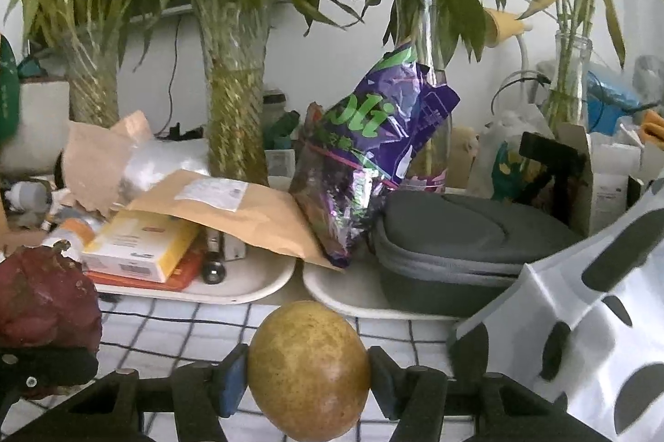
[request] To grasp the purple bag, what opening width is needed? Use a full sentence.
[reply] The width of the purple bag is 97 mm.
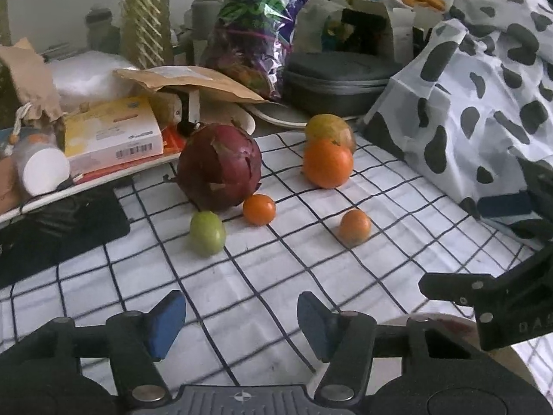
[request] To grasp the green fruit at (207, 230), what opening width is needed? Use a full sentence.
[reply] The width of the green fruit at (207, 230) is 27 mm.
